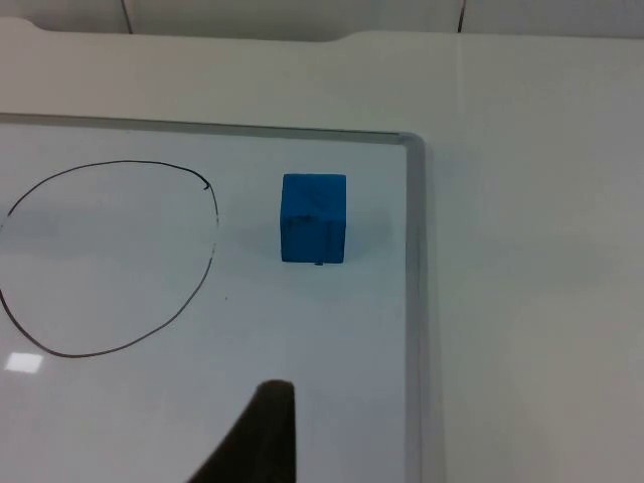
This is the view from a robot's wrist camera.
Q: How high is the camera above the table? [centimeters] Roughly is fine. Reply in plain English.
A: The camera is at 37 cm.
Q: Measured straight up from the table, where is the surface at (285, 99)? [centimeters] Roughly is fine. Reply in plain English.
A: It's 0 cm up.
